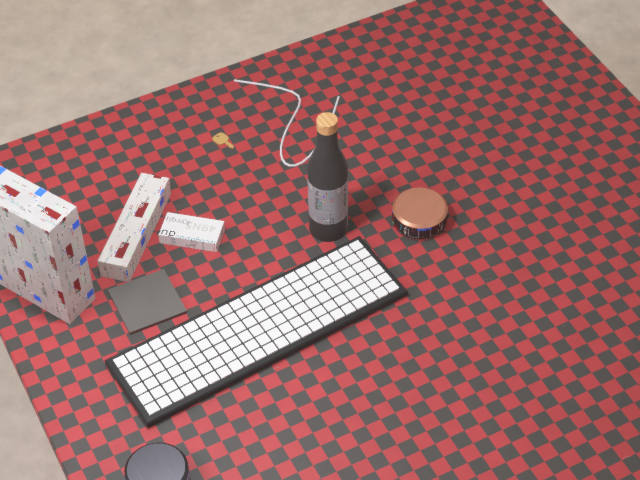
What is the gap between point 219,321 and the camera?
209.4 cm

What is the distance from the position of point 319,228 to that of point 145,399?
15.32 inches

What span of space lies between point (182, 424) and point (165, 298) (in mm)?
222

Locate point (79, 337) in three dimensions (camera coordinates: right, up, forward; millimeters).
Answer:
(-349, -142, 2100)

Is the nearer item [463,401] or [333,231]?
[463,401]

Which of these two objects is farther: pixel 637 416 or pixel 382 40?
pixel 382 40

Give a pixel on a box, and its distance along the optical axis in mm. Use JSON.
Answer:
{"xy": [134, 227], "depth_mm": 2190}

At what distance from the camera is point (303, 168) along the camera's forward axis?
2318 millimetres

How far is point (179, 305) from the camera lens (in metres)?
2.13

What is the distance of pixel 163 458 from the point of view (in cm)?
192.1

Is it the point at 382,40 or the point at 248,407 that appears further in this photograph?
the point at 382,40

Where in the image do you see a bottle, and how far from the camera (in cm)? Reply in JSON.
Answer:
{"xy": [327, 183], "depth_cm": 211.7}

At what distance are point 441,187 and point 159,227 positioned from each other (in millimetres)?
448

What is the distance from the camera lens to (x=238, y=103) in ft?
7.94

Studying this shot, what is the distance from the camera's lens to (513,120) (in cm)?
238.5

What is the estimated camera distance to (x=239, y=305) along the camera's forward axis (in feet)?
6.93

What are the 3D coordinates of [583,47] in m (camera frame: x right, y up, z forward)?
(0.456, 0.333, 2.501)

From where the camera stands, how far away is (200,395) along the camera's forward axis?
2.01 meters

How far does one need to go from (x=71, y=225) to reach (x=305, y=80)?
608mm
